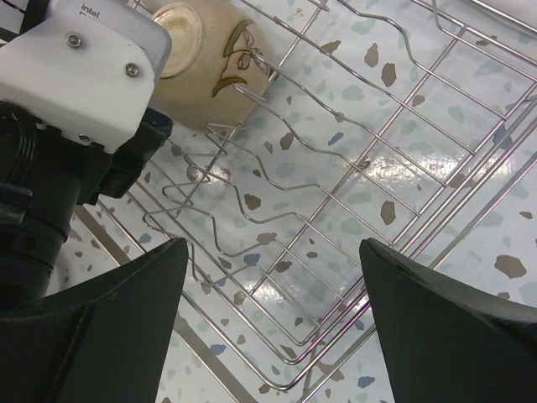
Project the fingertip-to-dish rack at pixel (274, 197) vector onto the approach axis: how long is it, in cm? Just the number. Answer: 13.0
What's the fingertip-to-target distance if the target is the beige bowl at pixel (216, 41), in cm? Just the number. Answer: 17.7
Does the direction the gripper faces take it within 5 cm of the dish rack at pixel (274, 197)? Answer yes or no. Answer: no
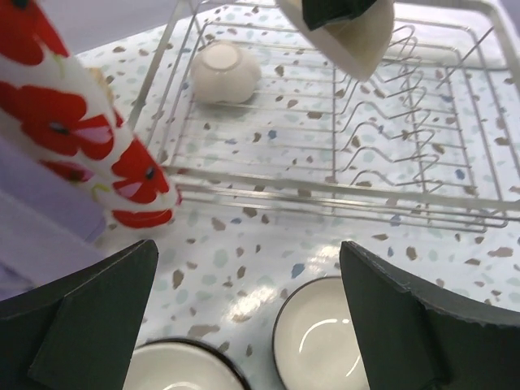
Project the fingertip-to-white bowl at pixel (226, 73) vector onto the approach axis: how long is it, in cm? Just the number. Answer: 30.4
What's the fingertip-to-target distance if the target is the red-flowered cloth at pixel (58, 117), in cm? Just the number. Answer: 12.5
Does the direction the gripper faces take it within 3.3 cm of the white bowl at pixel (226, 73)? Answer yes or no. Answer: no
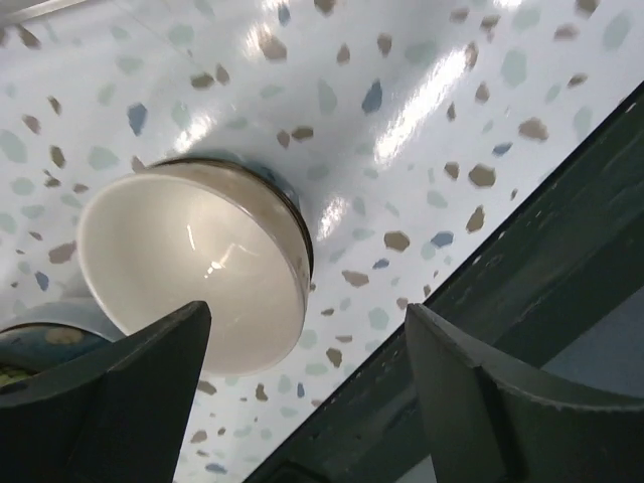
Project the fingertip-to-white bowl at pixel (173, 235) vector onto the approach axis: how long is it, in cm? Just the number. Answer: 9.3
